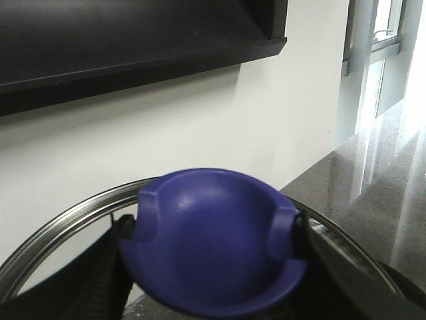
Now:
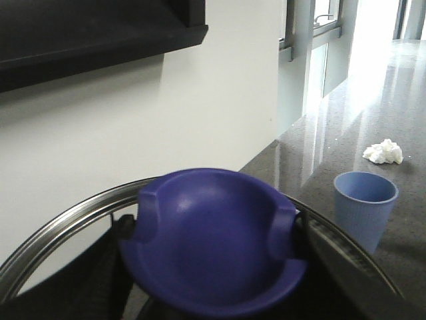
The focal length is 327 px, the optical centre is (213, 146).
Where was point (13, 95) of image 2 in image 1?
[125, 93]
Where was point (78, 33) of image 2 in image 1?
[185, 42]
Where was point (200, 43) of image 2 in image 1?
[277, 53]
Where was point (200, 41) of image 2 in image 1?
[277, 52]
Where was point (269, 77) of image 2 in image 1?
[331, 89]
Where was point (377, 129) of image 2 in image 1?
out of view
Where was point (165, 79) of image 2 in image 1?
[239, 86]
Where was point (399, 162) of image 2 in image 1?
out of view
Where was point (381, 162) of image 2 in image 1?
out of view
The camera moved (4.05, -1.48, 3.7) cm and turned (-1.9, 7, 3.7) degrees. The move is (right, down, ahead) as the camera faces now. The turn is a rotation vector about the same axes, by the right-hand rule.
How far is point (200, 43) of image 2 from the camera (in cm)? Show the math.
Same point in image 1: (277, 53)
Lens distortion: small
Without the rotation = (277, 53) rotated by (1.9, -7, -3.7) degrees = (230, 40)
Disparity in x = 230 - 200 = 30 px
Pixels from centre = 230 - 213 = 17 px
Depth = (focal length * move right - pixels from centre * move ahead) / disparity = (327 * 4.05 - 17 * 3.7) / 30 = (1324.35 - 62.9) / 30 = 1261.45 / 30 = 42.0 cm
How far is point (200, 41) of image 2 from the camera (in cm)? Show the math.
Same point in image 1: (277, 52)
Lens distortion: small
Without the rotation = (277, 52) rotated by (1.9, -7, -3.7) degrees = (230, 39)
Disparity in x = 230 - 200 = 30 px
Pixels from centre = 230 - 213 = 17 px
Depth = (focal length * move right - pixels from centre * move ahead) / disparity = (327 * 4.05 - 17 * 3.7) / 30 = (1324.35 - 62.9) / 30 = 1261.45 / 30 = 42.0 cm
